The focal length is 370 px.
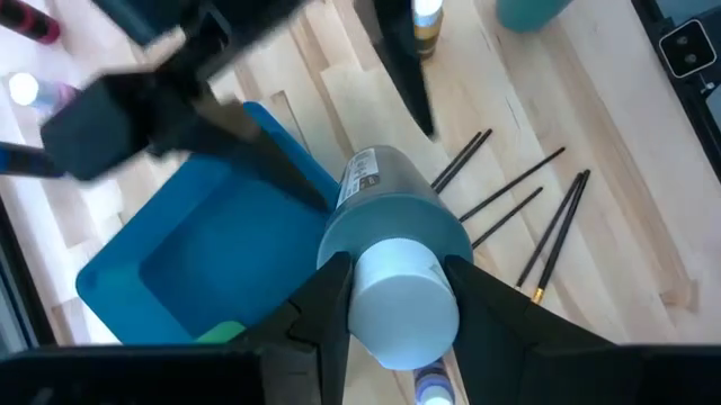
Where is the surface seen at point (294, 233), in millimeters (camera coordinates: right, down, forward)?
(-75, 30, 395)

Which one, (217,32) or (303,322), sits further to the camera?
(217,32)

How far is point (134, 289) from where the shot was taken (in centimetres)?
39.6

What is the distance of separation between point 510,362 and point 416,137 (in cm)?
33.6

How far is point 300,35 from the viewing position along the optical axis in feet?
1.305

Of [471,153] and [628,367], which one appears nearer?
[628,367]

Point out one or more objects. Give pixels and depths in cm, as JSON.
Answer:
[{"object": "teal tray", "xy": [193, 264], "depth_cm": 40.5}, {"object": "large green bottle", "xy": [388, 208], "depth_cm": 10.6}]

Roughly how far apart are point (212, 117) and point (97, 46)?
397 mm

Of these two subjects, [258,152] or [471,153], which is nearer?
[258,152]

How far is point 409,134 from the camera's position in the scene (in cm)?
38.5

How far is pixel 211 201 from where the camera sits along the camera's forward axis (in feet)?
1.328

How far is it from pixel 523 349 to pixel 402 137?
0.339 metres

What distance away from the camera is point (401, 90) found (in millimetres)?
163

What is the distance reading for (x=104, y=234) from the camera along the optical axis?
415 millimetres

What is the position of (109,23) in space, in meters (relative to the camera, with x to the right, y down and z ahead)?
(-0.294, -0.212, 0.417)

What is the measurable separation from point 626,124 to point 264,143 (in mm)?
372

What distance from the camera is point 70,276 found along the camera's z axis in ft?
1.369

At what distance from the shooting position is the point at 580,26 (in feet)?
1.214
